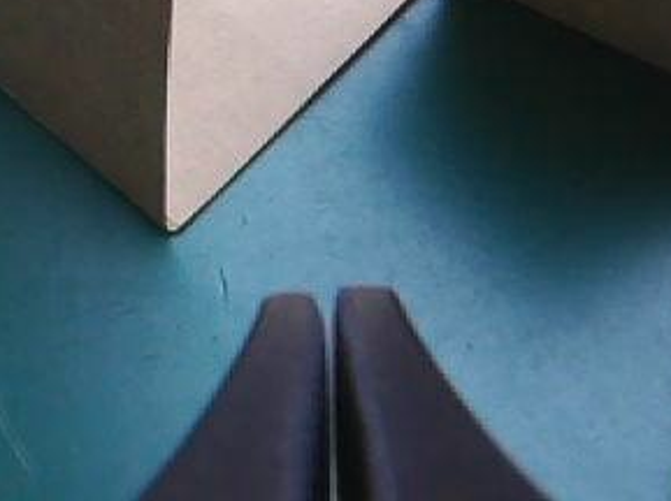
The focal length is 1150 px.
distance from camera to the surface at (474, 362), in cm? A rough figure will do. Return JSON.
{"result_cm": 26}
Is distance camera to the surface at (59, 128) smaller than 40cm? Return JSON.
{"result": true}
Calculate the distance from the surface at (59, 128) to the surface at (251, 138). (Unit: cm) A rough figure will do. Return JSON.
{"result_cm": 5}
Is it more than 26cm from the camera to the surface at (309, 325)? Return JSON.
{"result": false}
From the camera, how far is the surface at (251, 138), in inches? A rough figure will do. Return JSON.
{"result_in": 11}
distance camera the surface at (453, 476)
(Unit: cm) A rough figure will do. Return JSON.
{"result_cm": 8}
